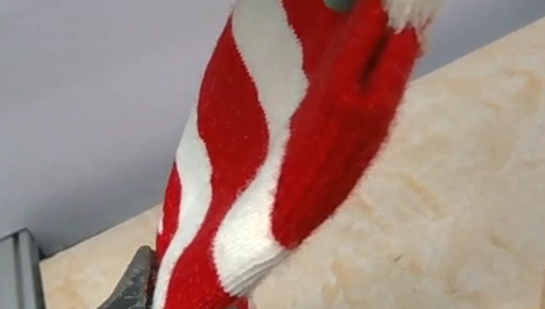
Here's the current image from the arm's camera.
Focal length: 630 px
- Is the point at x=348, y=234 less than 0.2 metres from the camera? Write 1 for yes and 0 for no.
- 0
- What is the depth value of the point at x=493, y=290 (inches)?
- 20.0 inches
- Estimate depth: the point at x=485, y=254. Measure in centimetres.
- 53.5 centimetres
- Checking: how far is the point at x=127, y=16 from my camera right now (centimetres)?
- 62.3 centimetres
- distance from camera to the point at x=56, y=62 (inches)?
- 24.4 inches
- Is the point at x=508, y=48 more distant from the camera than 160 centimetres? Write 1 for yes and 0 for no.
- 0
